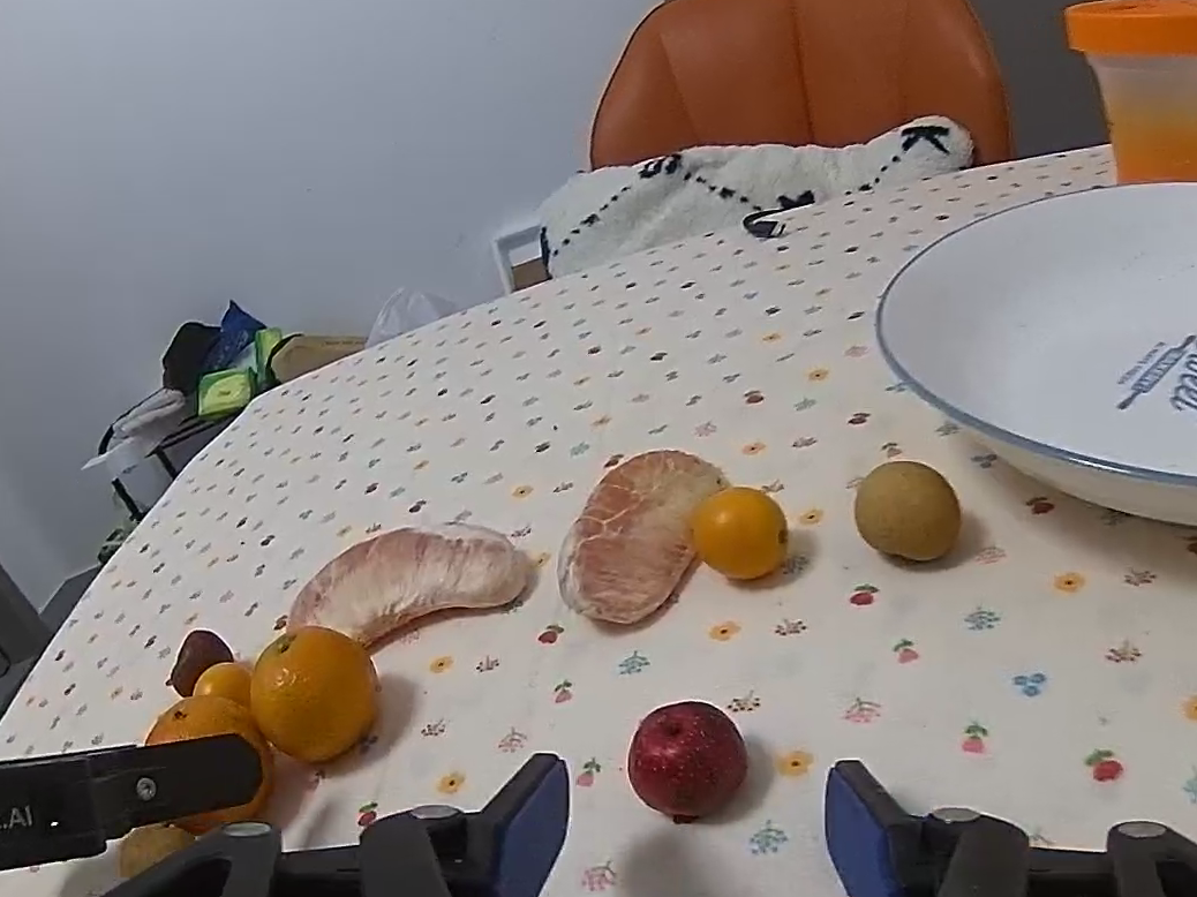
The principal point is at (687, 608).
pos of the orange-lidded jar relative to cam, x forward, y left, z up, in millimetres Answer: (270, -199, 208)
